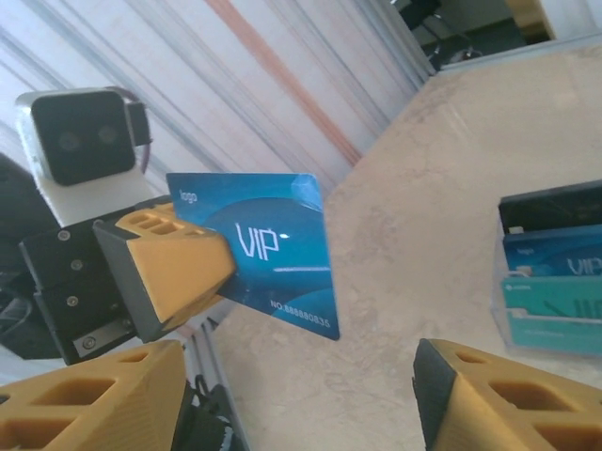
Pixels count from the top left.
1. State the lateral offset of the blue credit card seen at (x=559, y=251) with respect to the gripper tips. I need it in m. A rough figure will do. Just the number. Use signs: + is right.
0.20
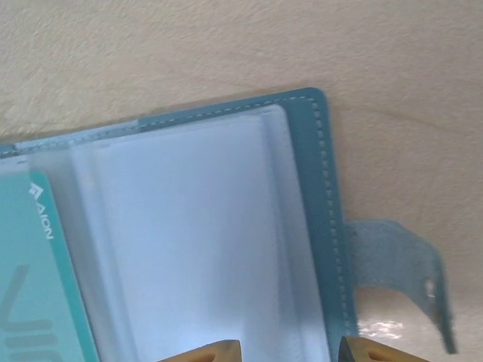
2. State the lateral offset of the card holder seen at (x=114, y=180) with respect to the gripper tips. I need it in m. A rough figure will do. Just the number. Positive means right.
-0.06
